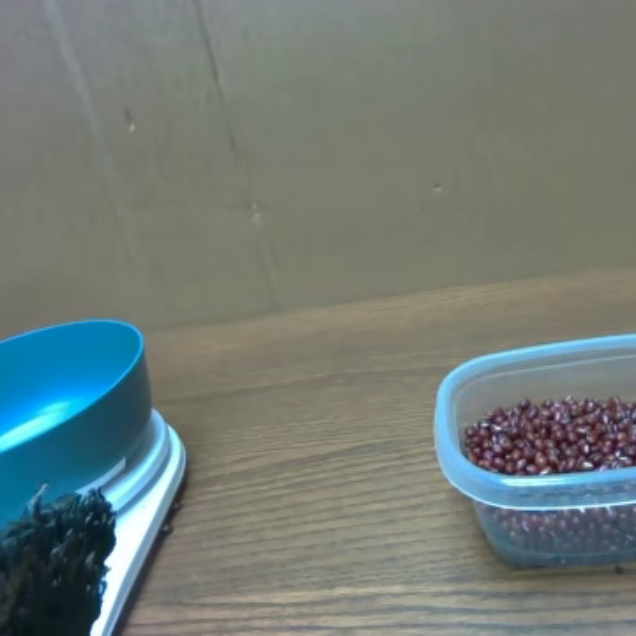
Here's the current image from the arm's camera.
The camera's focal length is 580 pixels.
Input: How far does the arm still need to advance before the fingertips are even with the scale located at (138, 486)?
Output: 20.3 centimeters
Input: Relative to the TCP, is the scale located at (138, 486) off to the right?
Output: no
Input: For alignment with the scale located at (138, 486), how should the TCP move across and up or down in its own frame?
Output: 15.8 centimeters to the left and 17.0 centimeters down
